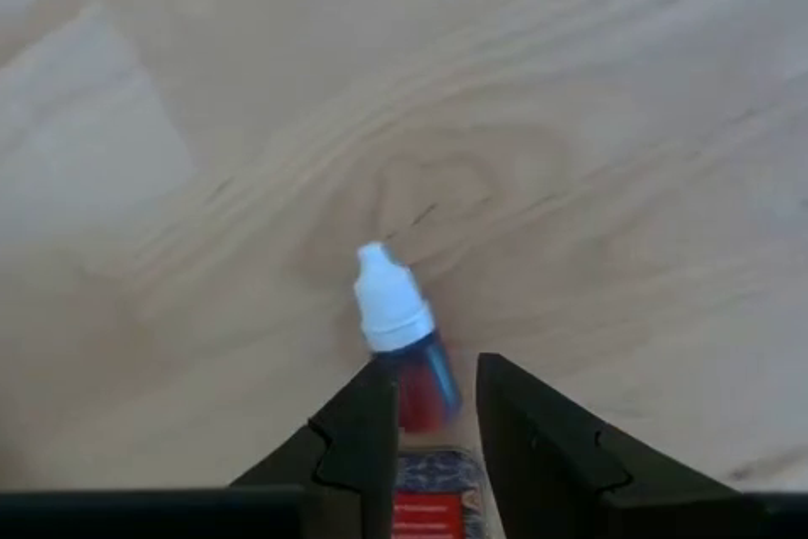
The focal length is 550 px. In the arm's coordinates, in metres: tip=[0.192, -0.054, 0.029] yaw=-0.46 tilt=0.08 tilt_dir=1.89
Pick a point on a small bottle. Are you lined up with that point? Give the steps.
Small bottle: at (398, 319)
Spot straight below the gripper: (428, 309)
Offset right in the picture ≈ -0.008 m
Offset up in the picture ≈ -0.002 m
Picture right, in the arm's axes = (cos(yaw), sin(yaw)) = (cos(-0.46), sin(-0.46)) = (0.896, -0.444)
Picture up, in the arm's axes = (-sin(yaw), cos(yaw)) = (0.444, 0.896)
Move = offset right × picture right + offset up × picture up = -0.008 × (0.896, -0.444) + (-0.002) × (0.444, 0.896) = (-0.008, 0.002) m
Target = tip + move = (0.192, -0.054) + (-0.008, 0.002) = (0.184, -0.052) m
Distance to move = √((-0.008)² + 0.002²) = 0.008 m
Lined up (within 0.02 m)? 0.008 < 0.02, so yes
